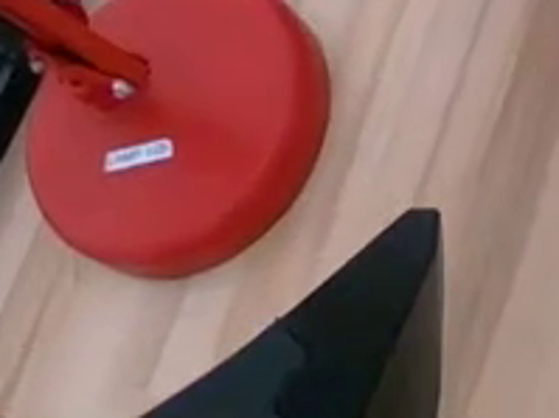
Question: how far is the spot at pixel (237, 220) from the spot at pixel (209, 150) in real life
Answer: My estimate is 3 cm.

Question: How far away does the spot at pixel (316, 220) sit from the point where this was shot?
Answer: Close to 41 cm.

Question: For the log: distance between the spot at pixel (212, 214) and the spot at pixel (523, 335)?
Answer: Just about 14 cm.

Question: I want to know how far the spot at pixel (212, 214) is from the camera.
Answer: Looks like 40 cm.

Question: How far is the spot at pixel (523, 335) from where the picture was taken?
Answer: I'd say 35 cm.

